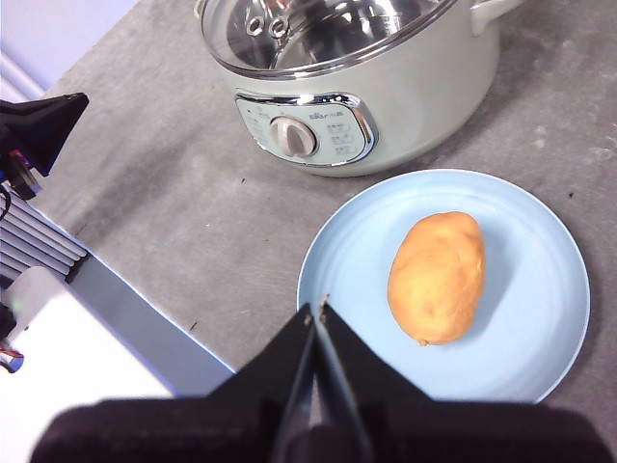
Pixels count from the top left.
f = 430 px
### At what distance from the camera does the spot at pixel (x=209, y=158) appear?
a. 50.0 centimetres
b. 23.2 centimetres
a.

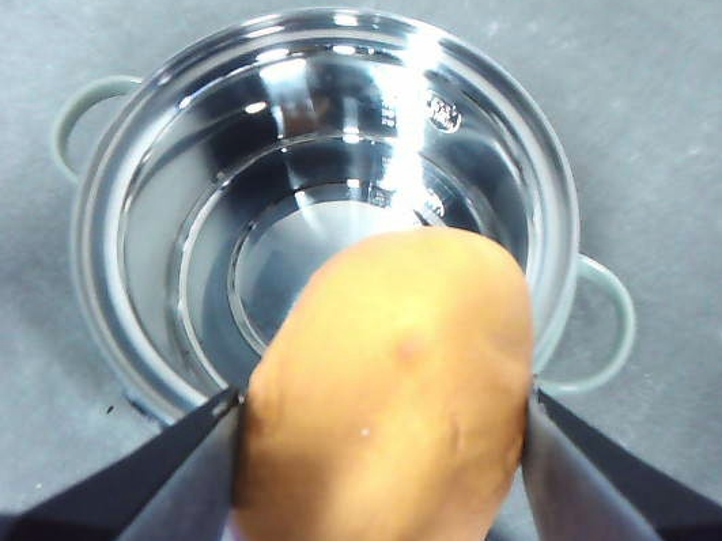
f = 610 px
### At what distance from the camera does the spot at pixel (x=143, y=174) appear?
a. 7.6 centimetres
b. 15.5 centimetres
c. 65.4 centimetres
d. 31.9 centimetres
d.

